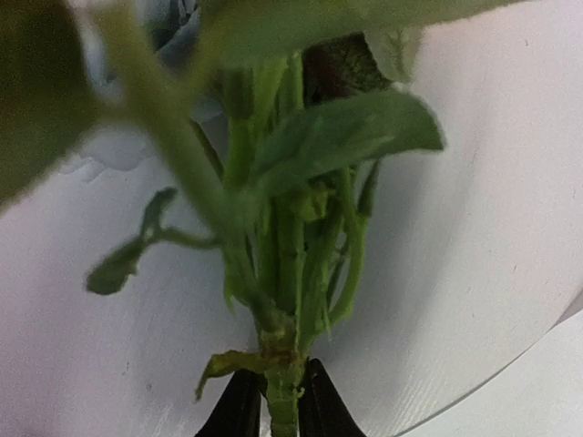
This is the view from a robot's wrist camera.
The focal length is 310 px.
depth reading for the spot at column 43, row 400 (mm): 91
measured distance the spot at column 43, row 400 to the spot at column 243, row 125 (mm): 144
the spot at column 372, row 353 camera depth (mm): 96
